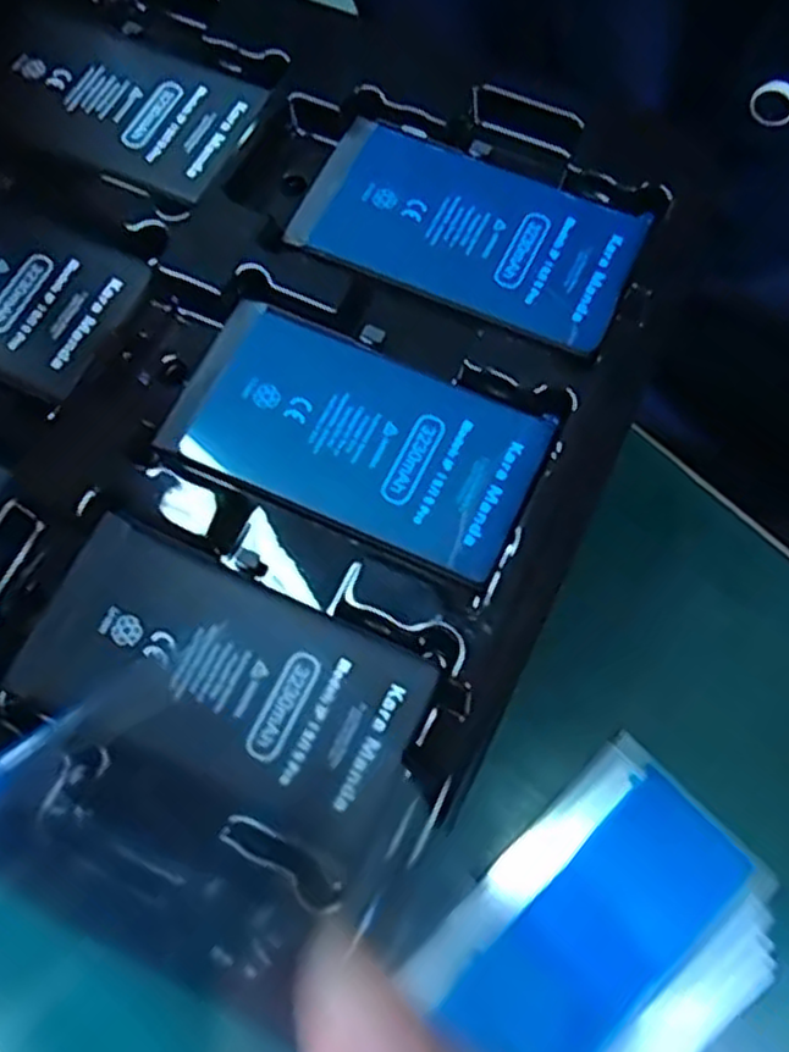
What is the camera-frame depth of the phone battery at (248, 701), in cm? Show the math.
Edges: (51, 599), (399, 771)
Real span parallel to the image plane ≈ 8.3 cm
Span in pixels = √((399 - 51)² + (771 - 599)²) = 388 px
Focal length ≈ 860 px
Distance from the camera = focal length × real span / span in pixels = 860 × 8.3 / 388 = 18.4 cm
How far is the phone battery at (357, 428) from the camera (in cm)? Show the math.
Edges: (199, 365), (524, 504)
Real span parallel to the image plane ≈ 8.3 cm
Span in pixels = √((524 - 199)² + (504 - 365)²) = 353 px
Distance from the camera = focal length × real span / span in pixels = 860 × 8.3 / 353 = 20.2 cm
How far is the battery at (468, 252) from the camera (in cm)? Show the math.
Edges: (316, 177), (622, 289)
Real span parallel to the image plane ≈ 8.4 cm
Span in pixels = √((622 - 316)² + (289 - 177)²) = 326 px
Distance from the camera = focal length × real span / span in pixels = 860 × 8.4 / 326 = 22.2 cm
